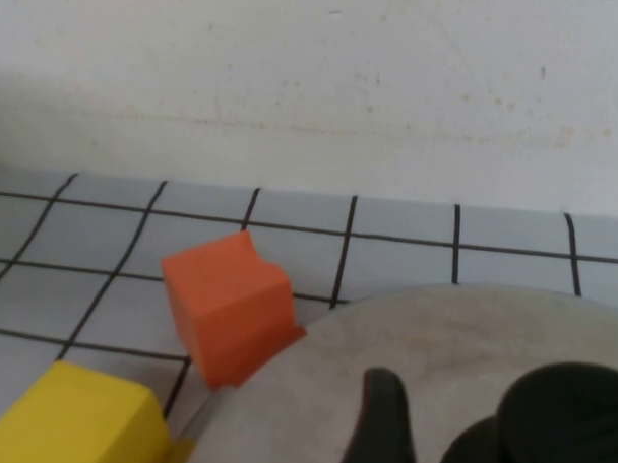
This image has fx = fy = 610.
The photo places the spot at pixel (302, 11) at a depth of 26.5 cm.
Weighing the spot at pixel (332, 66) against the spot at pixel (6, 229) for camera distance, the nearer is the spot at pixel (332, 66).
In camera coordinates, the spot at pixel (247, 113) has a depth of 30.7 cm.
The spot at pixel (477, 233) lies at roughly 30.4 cm from the camera.
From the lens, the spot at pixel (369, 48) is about 27.1 cm away.
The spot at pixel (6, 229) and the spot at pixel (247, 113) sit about 14.4 cm from each other.
